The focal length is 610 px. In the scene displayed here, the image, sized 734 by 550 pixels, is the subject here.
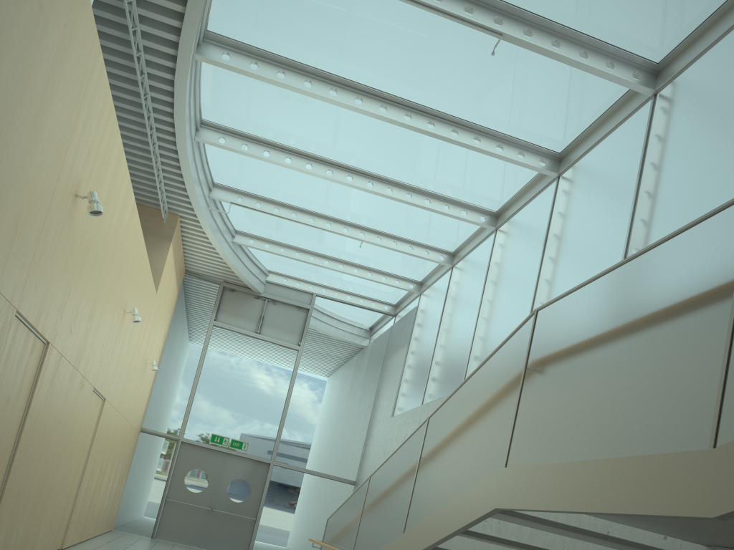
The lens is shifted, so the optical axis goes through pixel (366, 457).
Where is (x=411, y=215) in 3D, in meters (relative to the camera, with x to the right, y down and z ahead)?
(0.71, -3.89, 9.78)

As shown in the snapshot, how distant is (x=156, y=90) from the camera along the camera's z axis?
22.7 feet

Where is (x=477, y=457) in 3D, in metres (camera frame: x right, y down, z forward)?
(0.73, 0.00, 4.02)

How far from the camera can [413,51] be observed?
6.28m

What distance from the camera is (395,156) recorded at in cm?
822

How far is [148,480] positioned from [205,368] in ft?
8.66

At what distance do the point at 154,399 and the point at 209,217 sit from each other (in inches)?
165

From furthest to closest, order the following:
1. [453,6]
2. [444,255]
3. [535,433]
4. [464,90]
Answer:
1. [444,255]
2. [464,90]
3. [453,6]
4. [535,433]

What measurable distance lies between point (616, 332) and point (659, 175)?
3.71 m

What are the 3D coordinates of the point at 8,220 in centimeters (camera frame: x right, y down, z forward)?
(-217, -143, 368)

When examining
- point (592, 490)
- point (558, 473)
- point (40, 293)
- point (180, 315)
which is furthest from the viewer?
point (180, 315)

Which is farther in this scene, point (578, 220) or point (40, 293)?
point (578, 220)

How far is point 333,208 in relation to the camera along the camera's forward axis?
9993 millimetres

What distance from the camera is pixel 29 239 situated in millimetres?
4075

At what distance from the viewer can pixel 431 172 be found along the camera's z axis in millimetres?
8459

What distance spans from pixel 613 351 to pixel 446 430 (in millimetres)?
1926

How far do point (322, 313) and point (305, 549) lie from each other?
5.32 meters

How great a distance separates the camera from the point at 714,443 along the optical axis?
2.14 m

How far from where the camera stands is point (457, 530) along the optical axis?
3.99 meters

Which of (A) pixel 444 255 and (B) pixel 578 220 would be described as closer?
(B) pixel 578 220

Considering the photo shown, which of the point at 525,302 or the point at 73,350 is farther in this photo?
the point at 525,302

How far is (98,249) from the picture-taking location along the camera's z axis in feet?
19.1

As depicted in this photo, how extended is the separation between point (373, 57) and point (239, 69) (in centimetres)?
147
